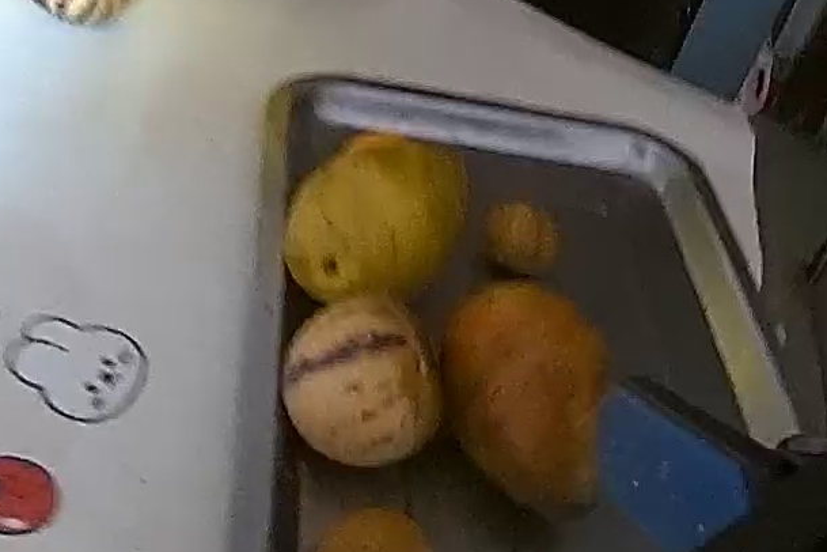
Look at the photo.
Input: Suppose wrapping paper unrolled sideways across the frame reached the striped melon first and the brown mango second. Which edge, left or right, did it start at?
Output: Left.
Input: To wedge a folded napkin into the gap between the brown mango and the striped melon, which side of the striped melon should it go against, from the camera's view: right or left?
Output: Right.
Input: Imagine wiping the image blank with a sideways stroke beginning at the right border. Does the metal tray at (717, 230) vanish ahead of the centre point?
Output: Yes.
